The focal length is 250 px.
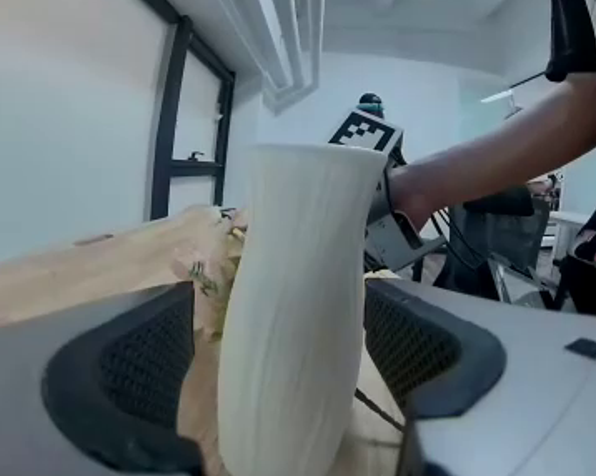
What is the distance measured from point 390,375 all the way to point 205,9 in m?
1.58

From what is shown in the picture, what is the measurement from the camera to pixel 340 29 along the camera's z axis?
2.64 metres

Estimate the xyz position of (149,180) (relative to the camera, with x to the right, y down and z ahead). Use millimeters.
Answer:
(-824, -281, 1234)

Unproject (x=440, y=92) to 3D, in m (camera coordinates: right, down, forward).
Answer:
(1.995, -1.859, 2.766)

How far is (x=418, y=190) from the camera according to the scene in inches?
8.85

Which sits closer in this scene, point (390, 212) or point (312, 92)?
point (390, 212)

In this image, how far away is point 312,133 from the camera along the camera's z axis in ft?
9.96

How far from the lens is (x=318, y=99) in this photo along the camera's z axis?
292.1 cm

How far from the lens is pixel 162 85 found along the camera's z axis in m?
1.09

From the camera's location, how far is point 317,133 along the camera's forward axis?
3.03 meters

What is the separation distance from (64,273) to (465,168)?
626 millimetres

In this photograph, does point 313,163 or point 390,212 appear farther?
point 390,212

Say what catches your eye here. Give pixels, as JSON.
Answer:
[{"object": "white ribbed vase", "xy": [290, 308]}]

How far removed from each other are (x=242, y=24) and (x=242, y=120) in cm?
87.4

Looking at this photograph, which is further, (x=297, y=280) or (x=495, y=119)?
(x=495, y=119)

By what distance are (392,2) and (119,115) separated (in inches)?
146.06

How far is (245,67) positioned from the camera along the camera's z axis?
5.708 ft

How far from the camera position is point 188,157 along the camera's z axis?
161.0 centimetres
